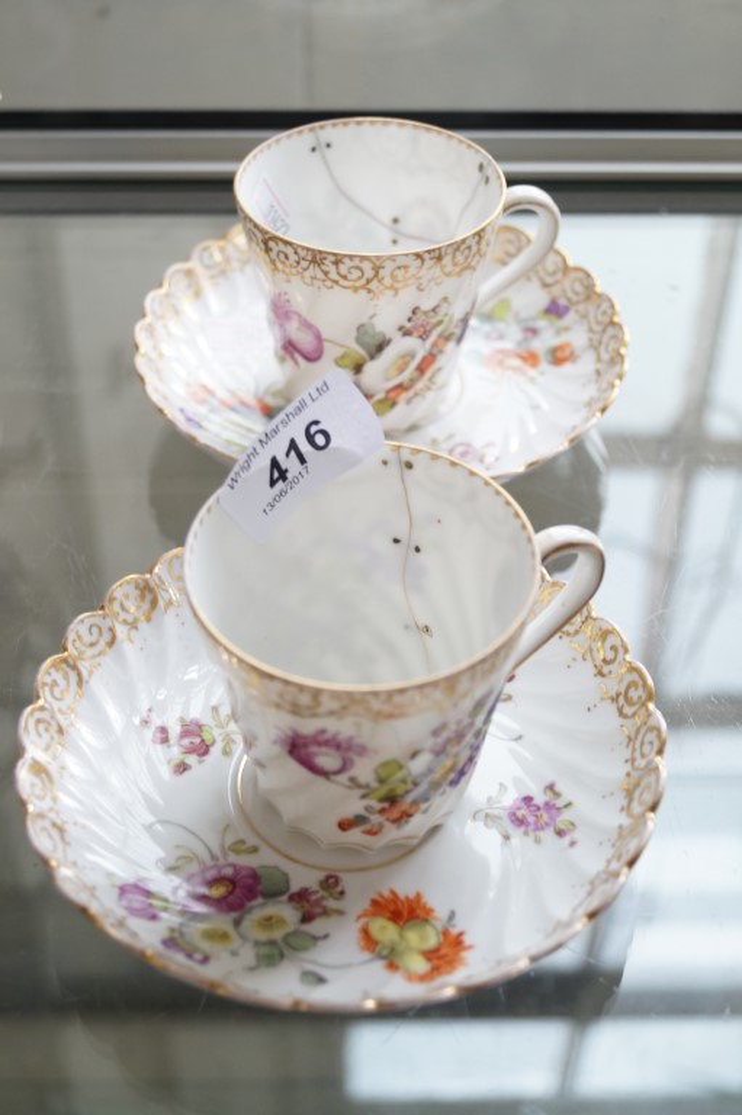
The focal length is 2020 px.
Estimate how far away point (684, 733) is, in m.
0.46
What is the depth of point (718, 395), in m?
0.56
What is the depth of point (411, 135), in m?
0.55
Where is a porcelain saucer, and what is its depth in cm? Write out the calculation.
Position in the image: (291, 895)
Edges: (21, 794), (643, 847)
Apparent size = sqrt((643 - 21)^2 + (847 - 794)^2) = 624 px
Actual size: about 12.4 cm
Depth = focal length * actual size / apparent size = 2020 * 12.4 / 624 = 40.1 cm
